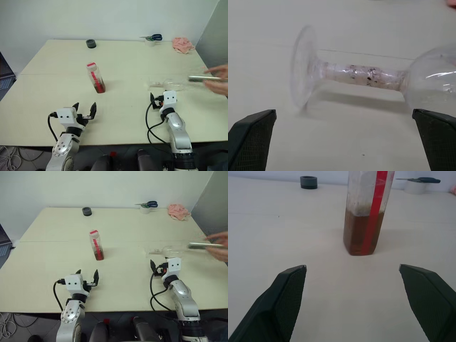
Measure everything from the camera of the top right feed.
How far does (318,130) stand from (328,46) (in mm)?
153

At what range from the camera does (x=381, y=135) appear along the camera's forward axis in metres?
0.16

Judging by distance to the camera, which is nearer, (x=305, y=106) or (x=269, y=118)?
(x=269, y=118)

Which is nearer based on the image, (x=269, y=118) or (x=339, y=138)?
(x=269, y=118)

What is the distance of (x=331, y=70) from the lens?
0.17 m

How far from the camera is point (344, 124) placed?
168mm

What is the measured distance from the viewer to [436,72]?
0.15 metres

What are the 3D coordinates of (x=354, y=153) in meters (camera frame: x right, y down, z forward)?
(0.009, 0.048, 0.143)

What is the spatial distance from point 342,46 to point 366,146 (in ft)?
0.56

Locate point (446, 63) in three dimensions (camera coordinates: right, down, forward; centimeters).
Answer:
(7.3, -1.5, 15.1)

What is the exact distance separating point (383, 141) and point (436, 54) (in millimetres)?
77

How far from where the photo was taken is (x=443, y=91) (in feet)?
0.48

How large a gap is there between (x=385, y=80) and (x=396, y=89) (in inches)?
0.47

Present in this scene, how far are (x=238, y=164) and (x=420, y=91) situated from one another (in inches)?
5.08

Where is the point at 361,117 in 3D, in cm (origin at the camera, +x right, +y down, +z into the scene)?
(1.6, 2.7, 17.5)

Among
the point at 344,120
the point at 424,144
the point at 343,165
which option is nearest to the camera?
the point at 424,144

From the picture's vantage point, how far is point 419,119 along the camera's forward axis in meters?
0.10

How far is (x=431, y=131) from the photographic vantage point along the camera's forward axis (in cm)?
8.9

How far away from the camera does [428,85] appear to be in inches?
5.88

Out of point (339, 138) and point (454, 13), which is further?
point (454, 13)

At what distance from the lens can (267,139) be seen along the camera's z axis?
8.4 centimetres

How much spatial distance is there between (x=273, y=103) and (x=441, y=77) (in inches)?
5.33

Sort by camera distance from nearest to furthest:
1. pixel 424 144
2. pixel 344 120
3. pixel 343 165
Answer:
1. pixel 424 144
2. pixel 343 165
3. pixel 344 120
